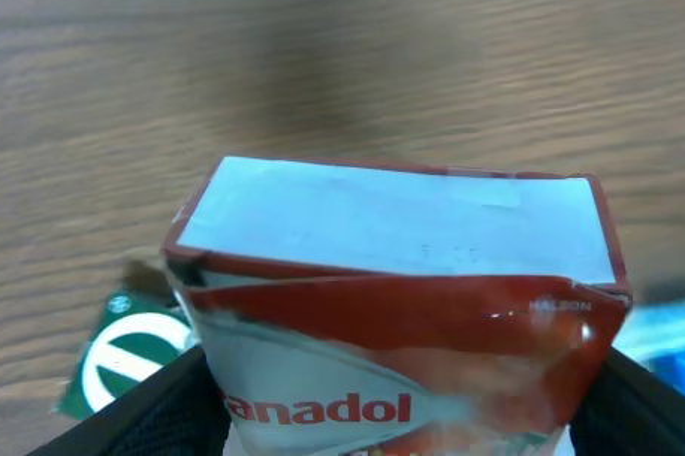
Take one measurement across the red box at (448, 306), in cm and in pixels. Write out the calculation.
Physical size ≈ 6.1 cm
Endpoints: (184, 306), (627, 306)
Size in the image = 627 − 184 = 443 px
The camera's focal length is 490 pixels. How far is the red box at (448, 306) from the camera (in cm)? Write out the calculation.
Distance from the camera = focal length × physical size / size in the image = 490 × 6.1 / 443 = 6.7 cm
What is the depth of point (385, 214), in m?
0.07
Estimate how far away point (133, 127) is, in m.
0.28
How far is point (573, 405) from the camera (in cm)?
7.8
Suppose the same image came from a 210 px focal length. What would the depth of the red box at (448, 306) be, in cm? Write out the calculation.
Distance from the camera = focal length × physical size / size in the image = 210 × 6.1 / 443 = 2.9 cm
